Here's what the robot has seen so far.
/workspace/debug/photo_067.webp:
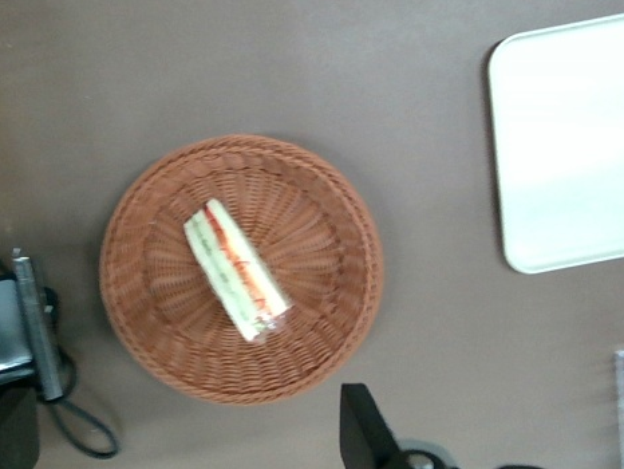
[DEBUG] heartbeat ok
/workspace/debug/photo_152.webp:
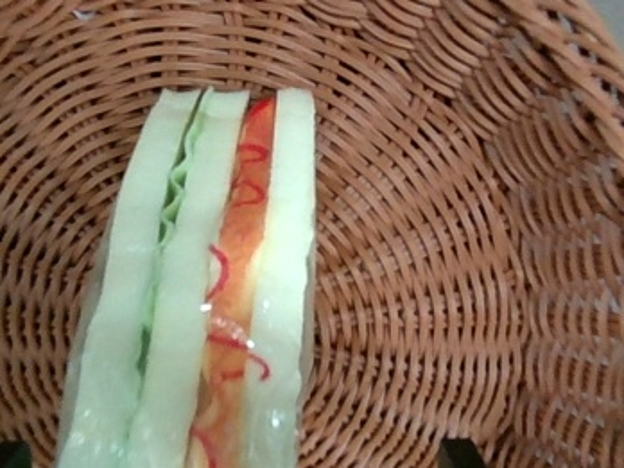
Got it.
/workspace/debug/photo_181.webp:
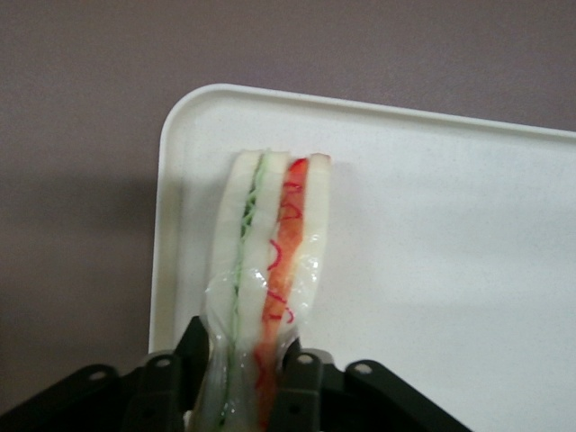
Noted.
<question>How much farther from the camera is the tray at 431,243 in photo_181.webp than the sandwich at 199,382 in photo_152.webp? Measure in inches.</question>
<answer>2.5</answer>
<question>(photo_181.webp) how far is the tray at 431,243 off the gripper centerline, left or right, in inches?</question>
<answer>right: 3.9</answer>
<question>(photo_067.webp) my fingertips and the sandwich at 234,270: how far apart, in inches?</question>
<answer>13.1</answer>
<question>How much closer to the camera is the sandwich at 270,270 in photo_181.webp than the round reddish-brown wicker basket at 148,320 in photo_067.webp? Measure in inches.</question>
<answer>17.6</answer>
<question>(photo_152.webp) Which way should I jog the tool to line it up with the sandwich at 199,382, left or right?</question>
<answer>left</answer>
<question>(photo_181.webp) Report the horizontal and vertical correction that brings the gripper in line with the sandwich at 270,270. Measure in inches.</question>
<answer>right: 0.2; up: 1.5</answer>
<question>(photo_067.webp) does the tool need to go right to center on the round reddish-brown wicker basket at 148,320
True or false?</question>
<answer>False.</answer>
